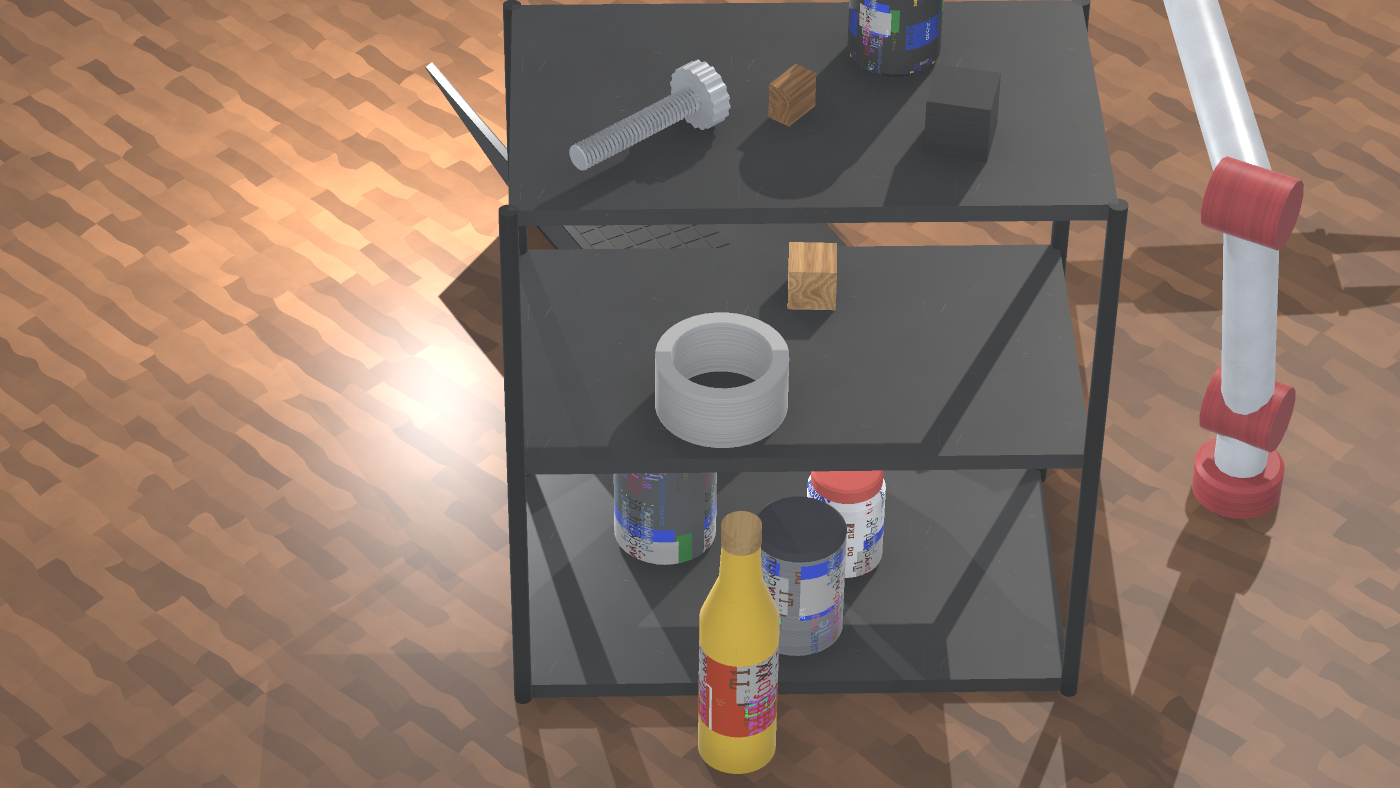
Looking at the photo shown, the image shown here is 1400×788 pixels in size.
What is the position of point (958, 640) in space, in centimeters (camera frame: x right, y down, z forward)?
(20.4, 19.4, 296.8)

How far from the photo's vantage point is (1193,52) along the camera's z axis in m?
3.02

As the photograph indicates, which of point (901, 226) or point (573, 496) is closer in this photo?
point (573, 496)

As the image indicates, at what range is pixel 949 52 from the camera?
9.089 ft

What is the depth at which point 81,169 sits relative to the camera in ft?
11.30

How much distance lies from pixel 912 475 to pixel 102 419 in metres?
0.69

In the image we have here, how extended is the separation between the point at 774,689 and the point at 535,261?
39.2 centimetres

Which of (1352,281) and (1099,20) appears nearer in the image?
(1352,281)

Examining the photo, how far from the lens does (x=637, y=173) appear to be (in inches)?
104.55

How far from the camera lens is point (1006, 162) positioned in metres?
2.67

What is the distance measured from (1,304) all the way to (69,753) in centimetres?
55.7

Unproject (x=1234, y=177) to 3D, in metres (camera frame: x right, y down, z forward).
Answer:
(0.404, -0.164, 2.845)

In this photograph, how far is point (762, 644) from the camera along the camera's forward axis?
2.79 m

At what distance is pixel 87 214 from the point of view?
3.39 metres

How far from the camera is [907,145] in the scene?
8.804 ft

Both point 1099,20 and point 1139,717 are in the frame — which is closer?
point 1139,717

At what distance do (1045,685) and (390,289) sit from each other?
2.405ft
